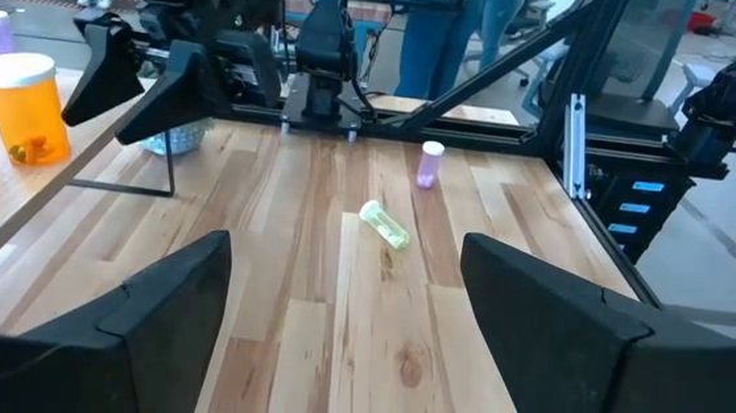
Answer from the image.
- the yellow-green bottle left/right of gripper: Right.
- the yellow-green bottle depth value: 496 millimetres.
- sideways alignment to the white cap at (11, 70): Left 212 millimetres.
- forward reach from the gripper tips to the white cap at (11, 70): 189 millimetres.
